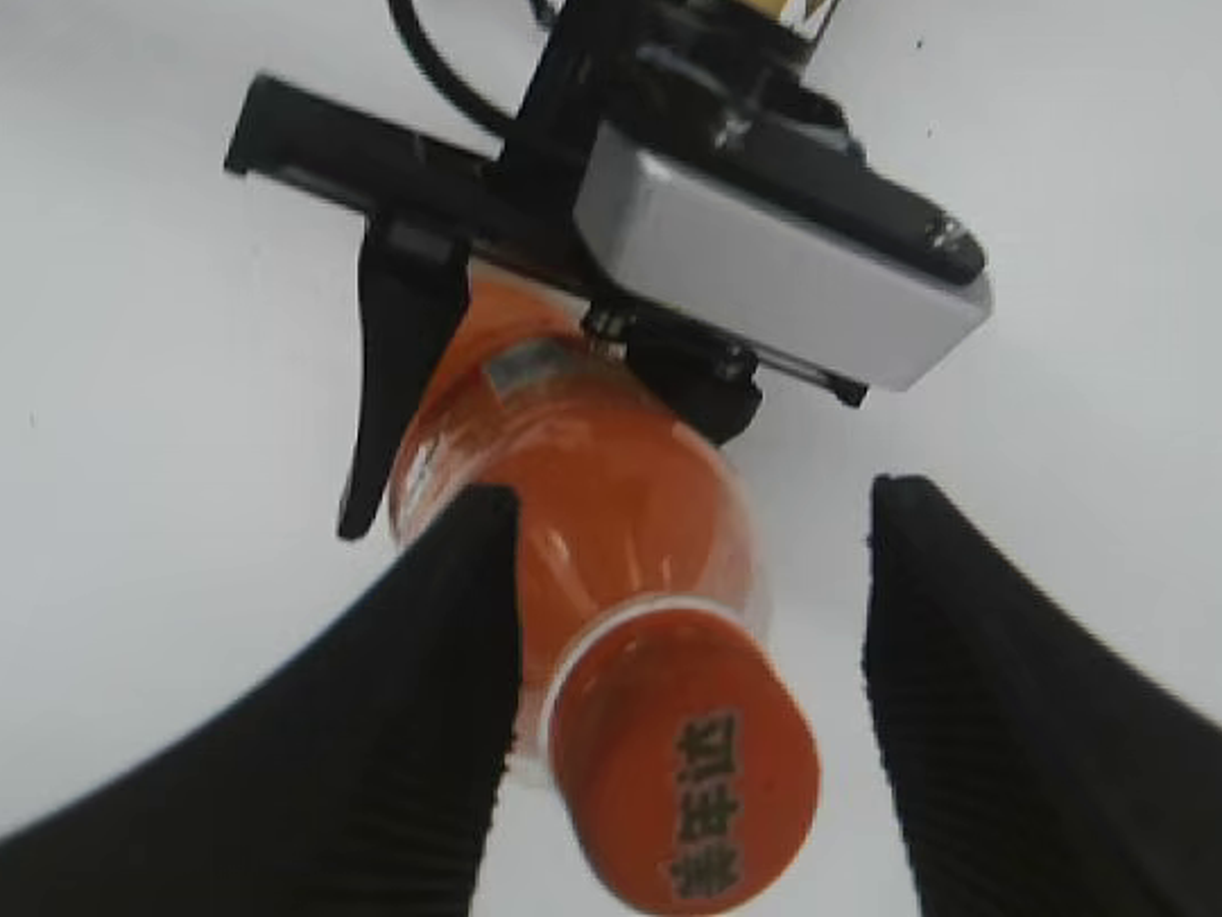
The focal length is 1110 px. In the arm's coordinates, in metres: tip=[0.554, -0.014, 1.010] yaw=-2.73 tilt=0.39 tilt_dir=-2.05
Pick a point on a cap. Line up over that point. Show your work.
Cap: at (684, 757)
Going straight down, the gripper lands at: (498, 336)
Error right in the picture ≈ -0.006 m (as if seen from straight overhead; perspective puts the point's pixel right of the landing spot)
Error up in the picture ≈ -0.016 m
Picture right, in the arm's axes = (cos(yaw), sin(yaw)) = (cos(-2.73), sin(-2.73)) = (-0.916, -0.400)
Picture up, in the arm's axes = (-sin(yaw), cos(yaw)) = (0.400, -0.916)
Move = error right × picture right + error up × picture up = -0.006 × (-0.916, -0.400) + (-0.016) × (0.400, -0.916) = (-0.001, 0.017) m
New position = tip + move = (0.554, -0.014) + (-0.001, 0.017) = (0.553, 0.003) m
Distance to move = √((-0.001)² + 0.017²) = 0.017 m
Lined up before the move (within 0.02 m)? 0.017 < 0.02, so yes
